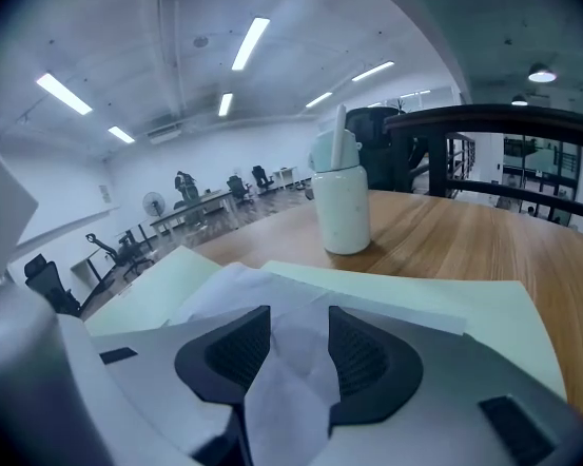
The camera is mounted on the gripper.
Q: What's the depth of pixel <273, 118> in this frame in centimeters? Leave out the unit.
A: 464
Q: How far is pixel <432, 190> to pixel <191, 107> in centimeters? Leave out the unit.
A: 501
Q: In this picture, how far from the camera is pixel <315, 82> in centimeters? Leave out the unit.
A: 334
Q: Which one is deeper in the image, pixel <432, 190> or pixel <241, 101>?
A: pixel <241, 101>
